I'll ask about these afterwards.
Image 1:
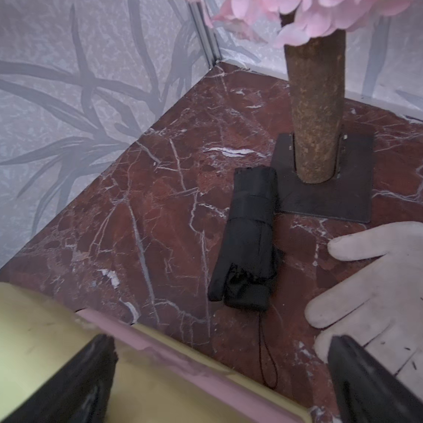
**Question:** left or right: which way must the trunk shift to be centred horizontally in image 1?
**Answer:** left

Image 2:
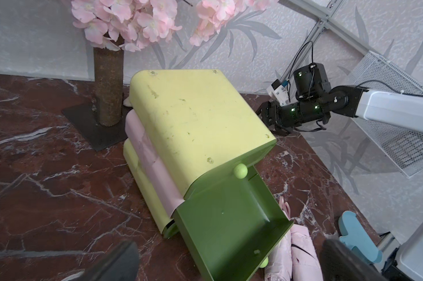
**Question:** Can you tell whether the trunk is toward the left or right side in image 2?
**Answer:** left

